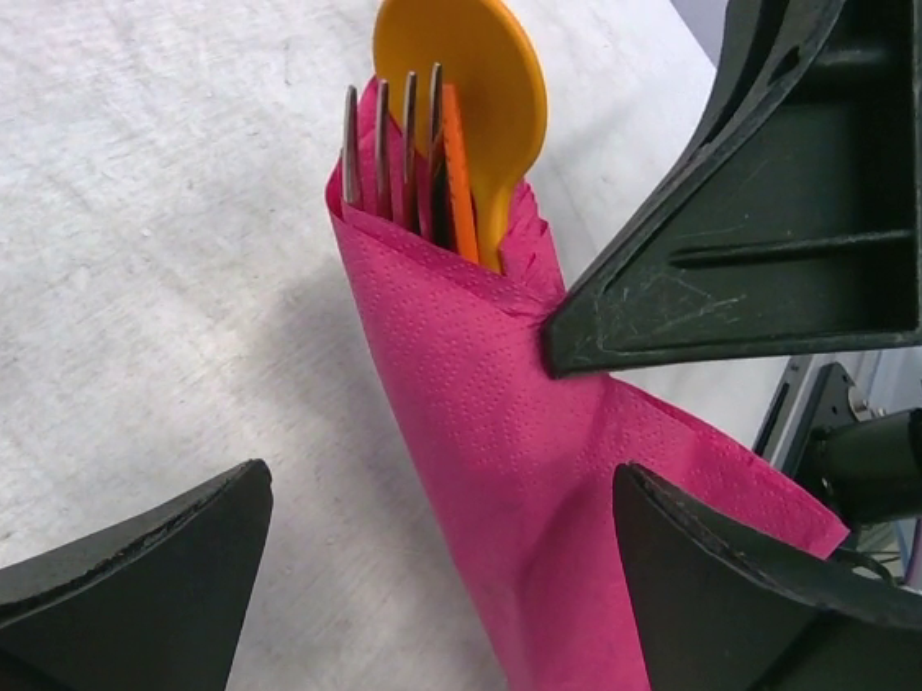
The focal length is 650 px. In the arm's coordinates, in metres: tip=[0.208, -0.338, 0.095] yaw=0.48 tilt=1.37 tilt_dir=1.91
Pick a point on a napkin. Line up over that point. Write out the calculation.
Napkin: pixel (518, 451)
Going straight down, the gripper lands at: (310, 536)
Error right in the image ~ 0.016 m
Error up in the image ~ 0.006 m
Image right, in the arm's axes = (cos(yaw), sin(yaw)) = (cos(0.48), sin(0.48)) = (0.887, 0.462)
Image up, in the arm's axes = (-sin(yaw), cos(yaw)) = (-0.462, 0.887)
Move = error right * image right + error up * image up = 0.016 * (0.887, 0.462) + 0.006 * (-0.462, 0.887) = (0.011, 0.013) m
Target = tip + move = (0.208, -0.338) + (0.011, 0.013) = (0.219, -0.325) m
Length of the move = sqrt(0.011**2 + 0.013**2) = 0.017 m
Lined up to begin with (within 0.02 m)? 0.017 < 0.02, so yes
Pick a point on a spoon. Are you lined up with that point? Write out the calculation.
Spoon: pixel (474, 36)
Going straight down, the gripper lands at: (310, 536)
Error right in the image ~ -0.027 m (as if seen from straight overhead; perspective puts the point's pixel right of the landing spot)
Error up in the image ~ 0.073 m
Image right, in the arm's axes = (cos(yaw), sin(yaw)) = (cos(0.48), sin(0.48)) = (0.887, 0.462)
Image up, in the arm's axes = (-sin(yaw), cos(yaw)) = (-0.462, 0.887)
Move = error right * image right + error up * image up = -0.027 * (0.887, 0.462) + 0.073 * (-0.462, 0.887) = (-0.058, 0.052) m
Target = tip + move = (0.208, -0.338) + (-0.058, 0.052) = (0.150, -0.286) m
Length of the move = sqrt((-0.058)**2 + 0.052**2) = 0.078 m
Lined up (within 0.02 m)? 0.078 >= 0.02, so no
